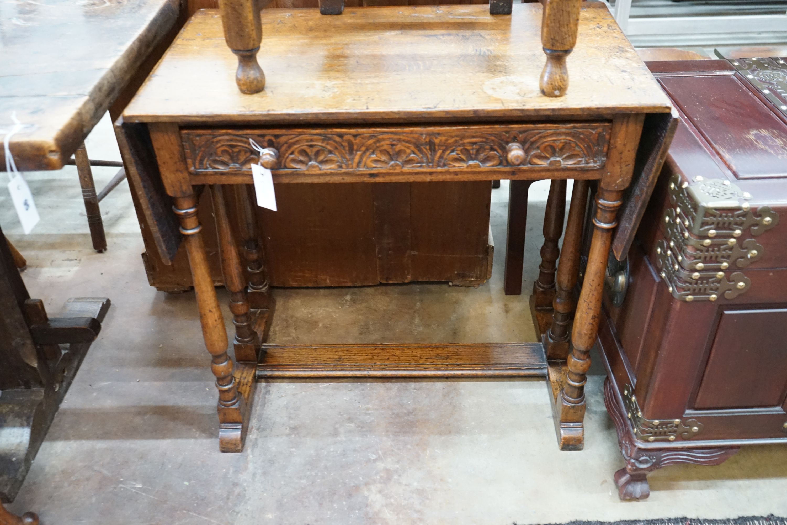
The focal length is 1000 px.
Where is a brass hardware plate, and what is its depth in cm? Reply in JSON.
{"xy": [656, 425], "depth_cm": 157.0}
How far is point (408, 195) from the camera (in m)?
1.998
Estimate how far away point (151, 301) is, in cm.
214.3
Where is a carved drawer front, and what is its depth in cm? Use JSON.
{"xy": [401, 147], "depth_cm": 142.0}
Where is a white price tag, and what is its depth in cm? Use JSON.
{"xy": [23, 202], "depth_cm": 131.7}
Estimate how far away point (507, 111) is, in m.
1.377
